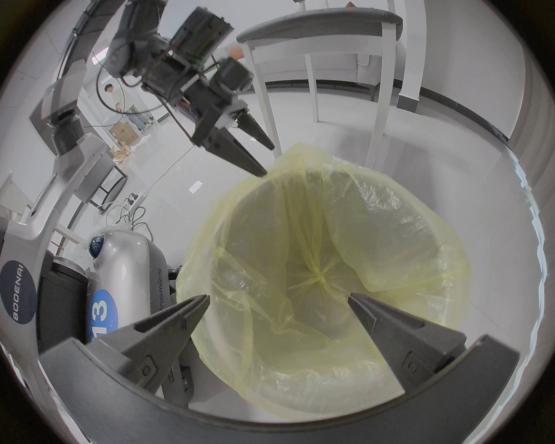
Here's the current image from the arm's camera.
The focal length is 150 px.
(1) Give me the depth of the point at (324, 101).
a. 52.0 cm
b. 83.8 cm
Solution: b.
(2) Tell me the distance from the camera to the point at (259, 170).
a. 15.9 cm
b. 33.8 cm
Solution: a.
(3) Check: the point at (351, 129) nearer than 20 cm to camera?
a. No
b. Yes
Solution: a.
